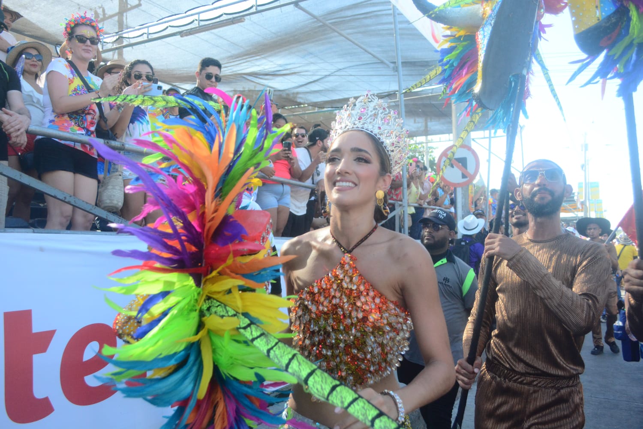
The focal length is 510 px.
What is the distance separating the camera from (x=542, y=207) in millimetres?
2834

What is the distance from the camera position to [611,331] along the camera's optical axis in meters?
8.52

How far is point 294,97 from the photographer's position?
1042 centimetres

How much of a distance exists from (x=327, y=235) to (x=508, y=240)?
36.1 inches

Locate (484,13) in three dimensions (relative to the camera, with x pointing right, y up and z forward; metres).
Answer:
(0.68, 0.84, 2.14)

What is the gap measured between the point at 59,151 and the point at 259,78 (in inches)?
243

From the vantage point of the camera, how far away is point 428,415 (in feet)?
11.9

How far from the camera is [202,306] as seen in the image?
1.33 metres

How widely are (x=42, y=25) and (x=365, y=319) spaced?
6.80 metres

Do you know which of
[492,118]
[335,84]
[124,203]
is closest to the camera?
[492,118]

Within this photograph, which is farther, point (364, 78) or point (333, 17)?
point (364, 78)

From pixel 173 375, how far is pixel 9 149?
308 cm

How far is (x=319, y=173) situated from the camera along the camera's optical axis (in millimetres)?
6473

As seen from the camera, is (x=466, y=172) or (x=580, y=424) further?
(x=466, y=172)

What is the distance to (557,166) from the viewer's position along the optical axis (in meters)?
2.93

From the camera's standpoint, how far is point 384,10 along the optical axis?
7.35m

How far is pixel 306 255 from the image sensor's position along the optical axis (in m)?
2.22

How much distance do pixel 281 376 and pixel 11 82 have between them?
10.2 ft

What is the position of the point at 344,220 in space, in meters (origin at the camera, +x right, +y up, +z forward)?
(0.10, -0.03, 2.15)

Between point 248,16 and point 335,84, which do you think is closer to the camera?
point 248,16

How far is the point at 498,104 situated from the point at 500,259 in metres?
1.10

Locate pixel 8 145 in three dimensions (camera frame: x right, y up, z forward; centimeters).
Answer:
(-215, 48, 350)

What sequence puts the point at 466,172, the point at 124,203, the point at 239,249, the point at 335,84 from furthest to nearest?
the point at 335,84
the point at 466,172
the point at 124,203
the point at 239,249
